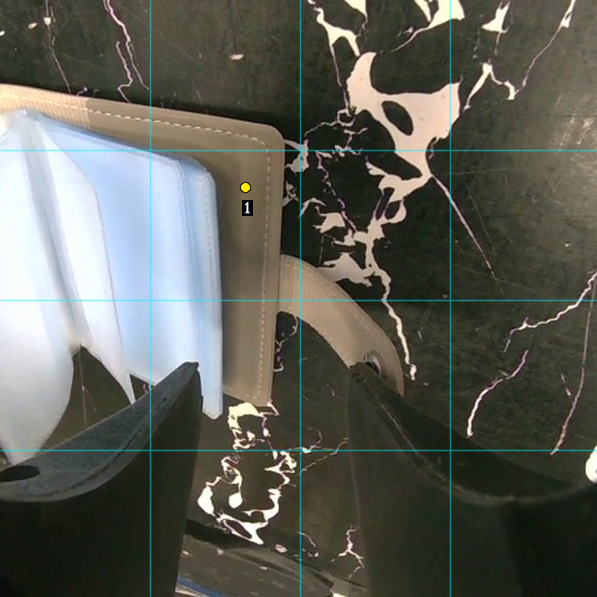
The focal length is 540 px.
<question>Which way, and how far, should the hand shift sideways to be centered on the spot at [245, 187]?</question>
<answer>Left by 7 millimetres</answer>
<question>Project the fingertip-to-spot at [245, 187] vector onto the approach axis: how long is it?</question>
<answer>42 millimetres</answer>
